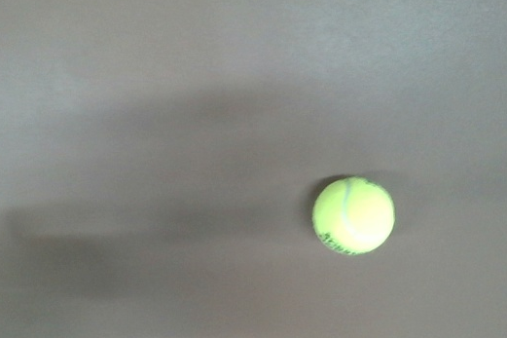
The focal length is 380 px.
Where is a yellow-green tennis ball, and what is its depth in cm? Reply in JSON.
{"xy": [354, 209], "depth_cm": 30.5}
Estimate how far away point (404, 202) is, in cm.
34.8
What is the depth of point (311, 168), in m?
0.352
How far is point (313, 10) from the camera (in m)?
0.306
